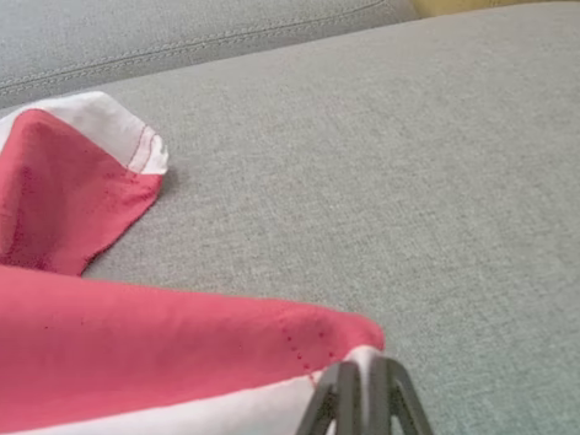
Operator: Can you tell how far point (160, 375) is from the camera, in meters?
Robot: 0.126 m
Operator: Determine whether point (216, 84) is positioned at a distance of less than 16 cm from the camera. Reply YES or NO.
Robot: NO
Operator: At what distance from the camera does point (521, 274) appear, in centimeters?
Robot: 17.5 cm
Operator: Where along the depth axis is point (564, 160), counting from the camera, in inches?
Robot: 8.8 in
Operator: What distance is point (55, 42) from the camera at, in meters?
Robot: 0.572 m
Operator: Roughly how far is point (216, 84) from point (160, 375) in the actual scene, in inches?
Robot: 9.4 in
